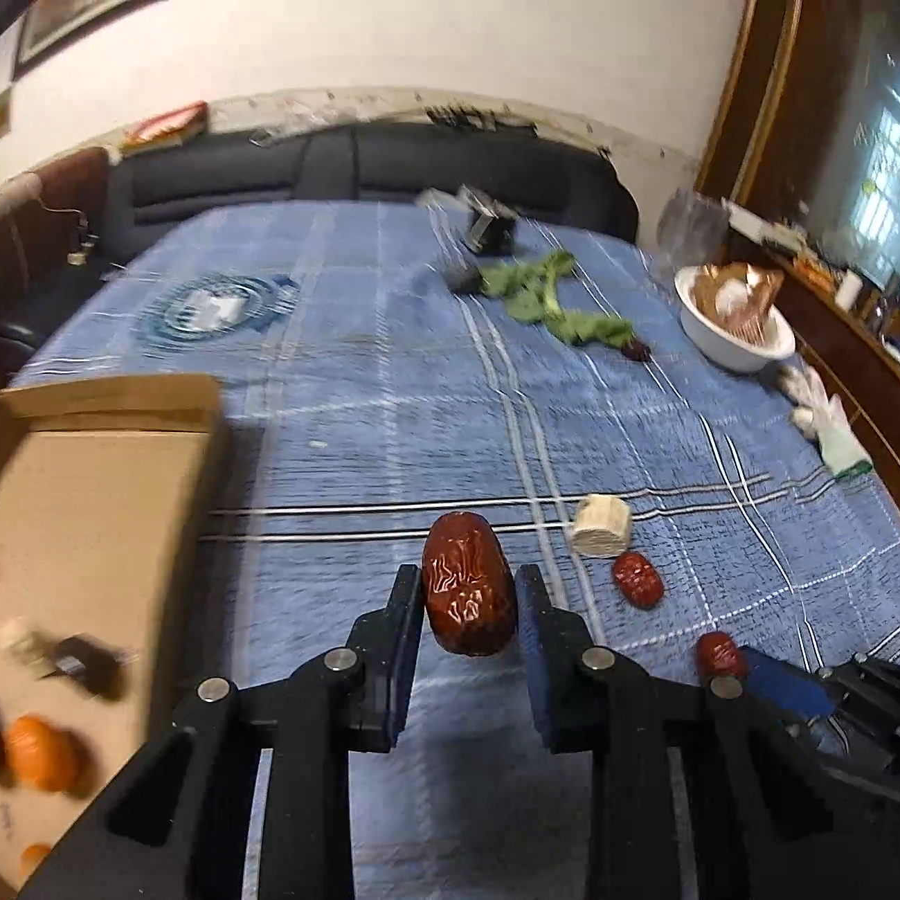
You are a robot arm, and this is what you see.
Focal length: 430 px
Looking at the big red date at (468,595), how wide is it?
2.5 cm.
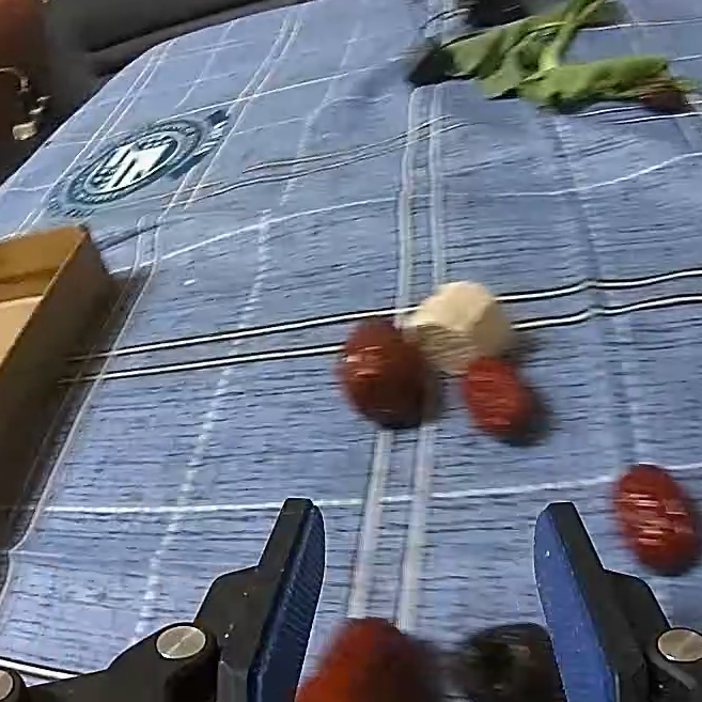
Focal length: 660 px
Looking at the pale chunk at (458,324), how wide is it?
3.1 cm.
